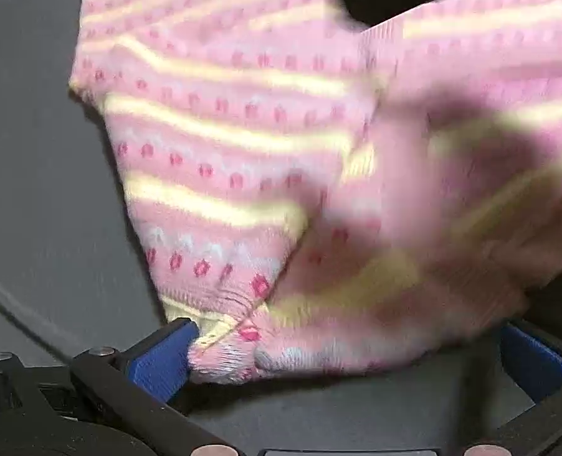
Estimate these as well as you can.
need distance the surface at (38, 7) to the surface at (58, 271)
35.8 cm

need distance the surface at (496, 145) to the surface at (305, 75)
11.9 cm

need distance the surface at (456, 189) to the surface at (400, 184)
2.6 cm

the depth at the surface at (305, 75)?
26.7 cm

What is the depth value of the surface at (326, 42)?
29.2 cm

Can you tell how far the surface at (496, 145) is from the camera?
21.2 cm

